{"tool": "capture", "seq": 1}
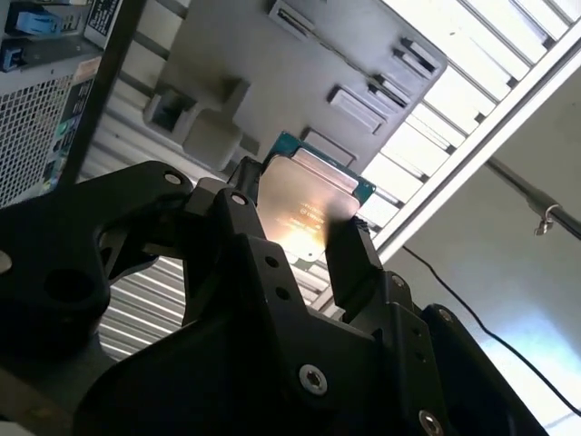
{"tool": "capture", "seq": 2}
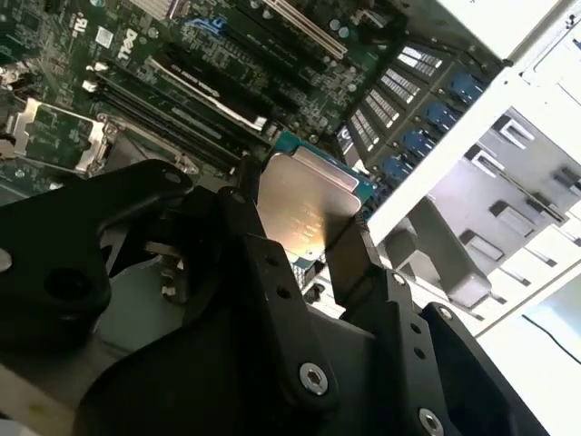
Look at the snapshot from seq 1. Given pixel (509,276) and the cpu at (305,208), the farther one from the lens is pixel (509,276).
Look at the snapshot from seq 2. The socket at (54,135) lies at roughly 34.2 centimetres from the camera.
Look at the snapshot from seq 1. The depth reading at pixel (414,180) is 39.5 centimetres.
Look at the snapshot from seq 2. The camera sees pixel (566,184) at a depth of 37.5 centimetres.
